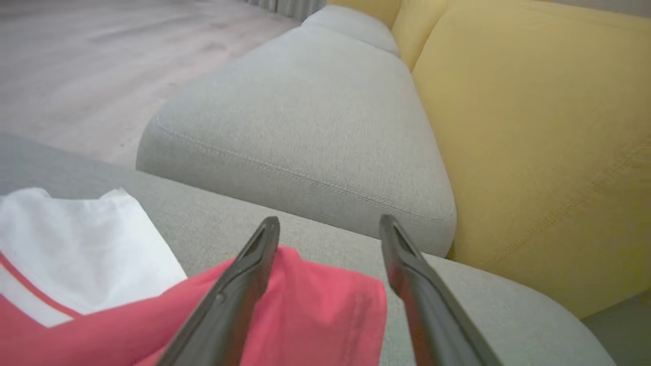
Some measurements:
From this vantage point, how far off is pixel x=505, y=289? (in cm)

30.1

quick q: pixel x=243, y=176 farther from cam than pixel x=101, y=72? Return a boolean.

False

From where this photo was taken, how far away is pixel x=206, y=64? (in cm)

132.0

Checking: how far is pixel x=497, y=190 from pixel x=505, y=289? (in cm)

19.6

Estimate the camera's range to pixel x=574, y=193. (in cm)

32.0

